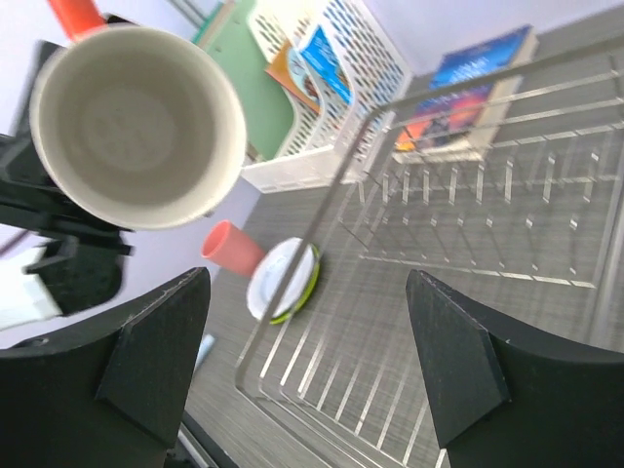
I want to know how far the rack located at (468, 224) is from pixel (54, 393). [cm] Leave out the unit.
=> 45.1
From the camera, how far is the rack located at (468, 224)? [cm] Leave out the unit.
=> 45.1
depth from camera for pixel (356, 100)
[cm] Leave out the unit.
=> 63.5
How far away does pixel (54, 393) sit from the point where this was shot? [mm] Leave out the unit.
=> 61
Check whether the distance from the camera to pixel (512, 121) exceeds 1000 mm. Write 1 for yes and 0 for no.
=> 0
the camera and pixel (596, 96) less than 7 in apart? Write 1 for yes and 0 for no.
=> 0
